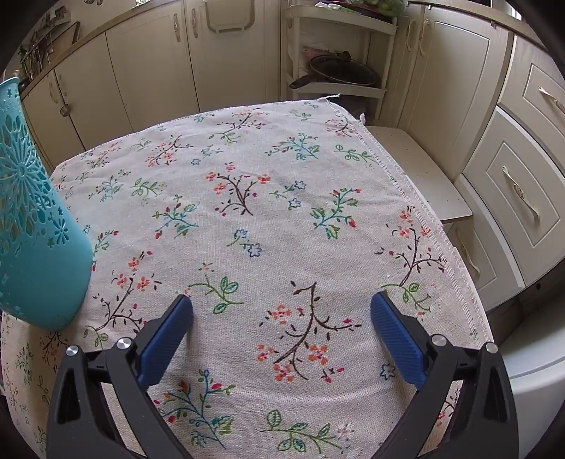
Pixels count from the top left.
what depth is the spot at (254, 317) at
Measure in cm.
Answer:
11.0 cm
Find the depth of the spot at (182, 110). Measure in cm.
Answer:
80.1 cm
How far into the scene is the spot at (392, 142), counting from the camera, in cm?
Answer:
52.2 cm
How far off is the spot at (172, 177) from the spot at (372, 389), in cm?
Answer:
21.7 cm
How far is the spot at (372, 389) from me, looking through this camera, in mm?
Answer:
84 mm
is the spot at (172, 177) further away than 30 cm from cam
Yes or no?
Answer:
No
